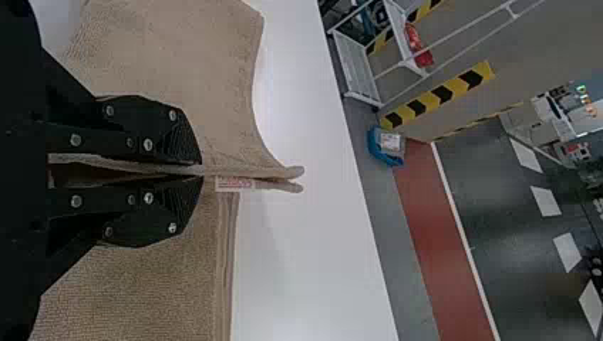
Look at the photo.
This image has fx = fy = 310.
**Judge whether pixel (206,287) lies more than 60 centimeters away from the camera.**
no

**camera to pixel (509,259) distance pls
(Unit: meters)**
roughly 3.361 meters

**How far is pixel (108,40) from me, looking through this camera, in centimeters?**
roughly 28.8 centimeters

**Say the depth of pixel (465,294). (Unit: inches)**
roughly 93.1 inches

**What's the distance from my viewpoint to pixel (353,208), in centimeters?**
roughly 45.4 centimeters

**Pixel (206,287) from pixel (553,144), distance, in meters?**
roughly 11.617 meters

